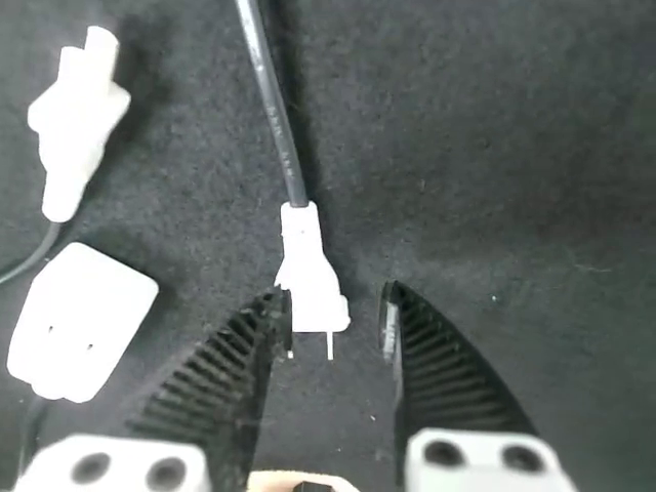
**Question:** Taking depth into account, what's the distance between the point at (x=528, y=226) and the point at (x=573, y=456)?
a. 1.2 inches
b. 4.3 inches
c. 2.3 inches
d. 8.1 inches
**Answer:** b

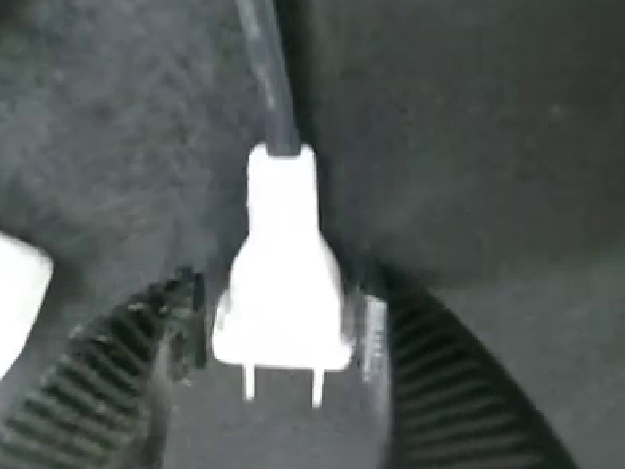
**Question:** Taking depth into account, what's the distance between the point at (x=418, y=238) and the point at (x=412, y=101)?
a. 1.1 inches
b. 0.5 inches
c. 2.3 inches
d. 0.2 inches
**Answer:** a

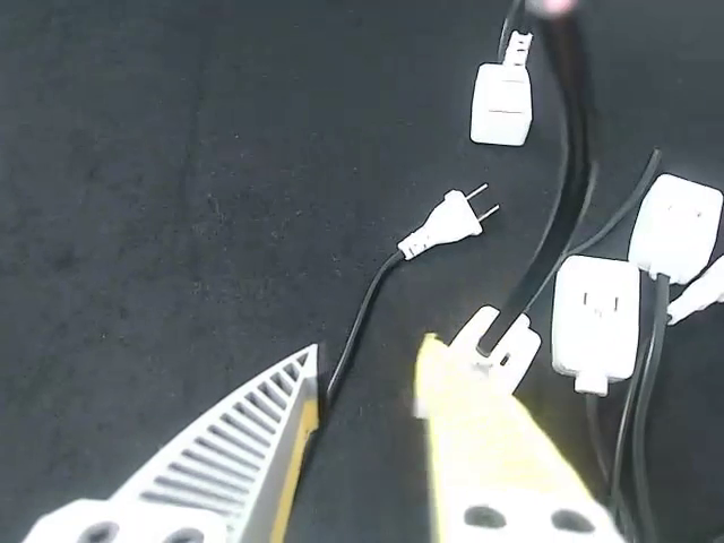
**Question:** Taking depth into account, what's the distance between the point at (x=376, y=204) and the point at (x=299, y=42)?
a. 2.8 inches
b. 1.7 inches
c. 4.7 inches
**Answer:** c

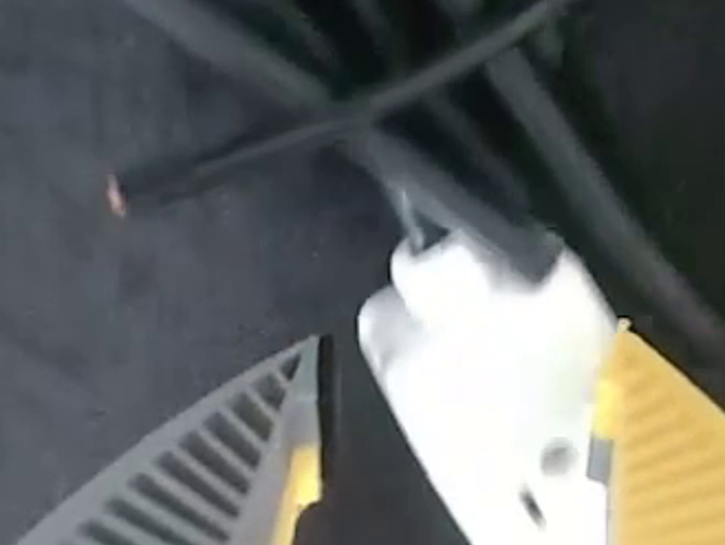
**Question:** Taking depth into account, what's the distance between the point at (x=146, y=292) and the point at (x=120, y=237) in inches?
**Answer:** 0.4 inches

